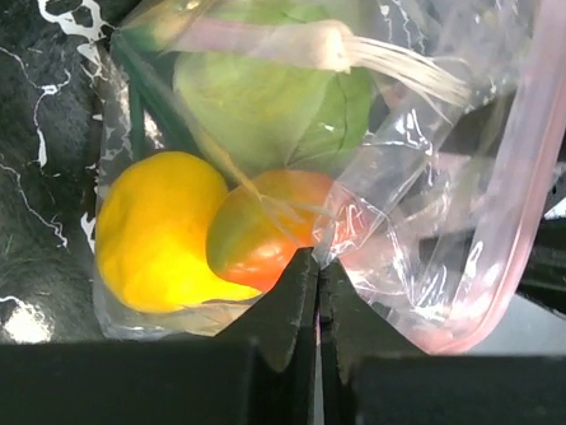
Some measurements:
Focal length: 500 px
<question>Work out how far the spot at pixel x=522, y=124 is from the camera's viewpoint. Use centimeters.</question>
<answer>14.5 cm.</answer>
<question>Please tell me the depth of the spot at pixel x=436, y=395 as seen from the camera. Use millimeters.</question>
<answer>32 mm.</answer>
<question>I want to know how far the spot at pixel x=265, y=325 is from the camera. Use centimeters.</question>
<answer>8.8 cm.</answer>
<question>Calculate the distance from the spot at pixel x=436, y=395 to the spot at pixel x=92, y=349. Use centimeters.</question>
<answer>2.3 cm.</answer>
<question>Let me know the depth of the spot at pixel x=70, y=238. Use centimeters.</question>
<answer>27.8 cm.</answer>
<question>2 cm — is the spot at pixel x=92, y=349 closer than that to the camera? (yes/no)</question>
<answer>No.</answer>
